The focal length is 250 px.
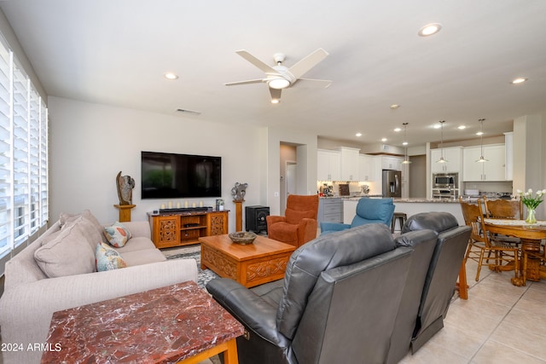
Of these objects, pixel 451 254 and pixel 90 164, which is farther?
pixel 90 164

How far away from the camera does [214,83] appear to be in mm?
3486

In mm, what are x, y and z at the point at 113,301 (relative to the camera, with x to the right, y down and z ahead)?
(-797, 598, 1273)

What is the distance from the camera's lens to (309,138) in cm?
691

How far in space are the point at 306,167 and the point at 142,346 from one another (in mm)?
6209

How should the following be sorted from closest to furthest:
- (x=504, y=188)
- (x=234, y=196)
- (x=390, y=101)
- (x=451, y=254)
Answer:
1. (x=451, y=254)
2. (x=390, y=101)
3. (x=234, y=196)
4. (x=504, y=188)

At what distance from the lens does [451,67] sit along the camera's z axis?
3018mm

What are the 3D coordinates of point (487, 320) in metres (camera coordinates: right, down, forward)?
(1.91, 1.24, 2.27)

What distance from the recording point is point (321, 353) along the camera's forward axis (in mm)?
1010

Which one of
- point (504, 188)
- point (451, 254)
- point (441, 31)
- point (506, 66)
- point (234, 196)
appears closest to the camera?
point (451, 254)

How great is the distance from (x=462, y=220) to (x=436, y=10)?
475 cm

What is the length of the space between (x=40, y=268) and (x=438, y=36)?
3569mm

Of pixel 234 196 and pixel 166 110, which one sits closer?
pixel 166 110

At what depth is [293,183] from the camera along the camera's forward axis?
7367 millimetres

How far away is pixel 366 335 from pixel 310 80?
2305mm

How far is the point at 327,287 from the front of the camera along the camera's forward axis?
3.05 feet

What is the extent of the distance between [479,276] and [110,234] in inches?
184

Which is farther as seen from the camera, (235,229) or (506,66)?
(235,229)

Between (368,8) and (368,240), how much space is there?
1866 millimetres

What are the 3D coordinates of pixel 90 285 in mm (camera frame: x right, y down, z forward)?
(-1021, 579, 1426)

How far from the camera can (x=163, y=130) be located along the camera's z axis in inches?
200

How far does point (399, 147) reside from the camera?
9391 millimetres

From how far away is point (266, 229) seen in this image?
5.96 meters
